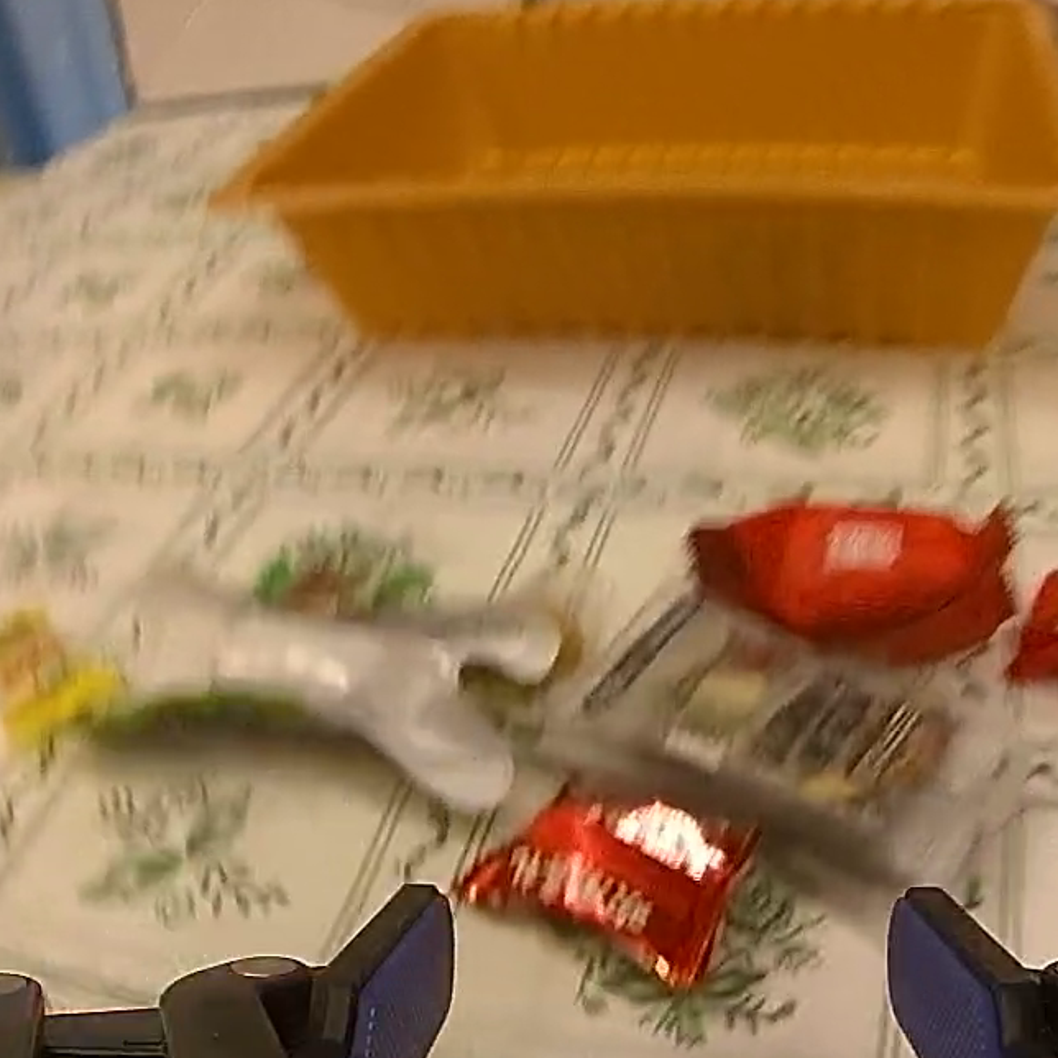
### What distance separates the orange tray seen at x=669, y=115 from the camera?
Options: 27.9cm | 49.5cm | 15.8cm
49.5cm

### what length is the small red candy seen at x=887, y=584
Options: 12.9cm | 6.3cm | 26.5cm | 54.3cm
6.3cm

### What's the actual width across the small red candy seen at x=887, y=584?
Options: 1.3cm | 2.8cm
2.8cm

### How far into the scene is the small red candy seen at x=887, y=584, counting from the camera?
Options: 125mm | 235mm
235mm

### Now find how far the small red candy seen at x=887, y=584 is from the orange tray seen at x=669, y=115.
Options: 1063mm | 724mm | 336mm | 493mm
336mm

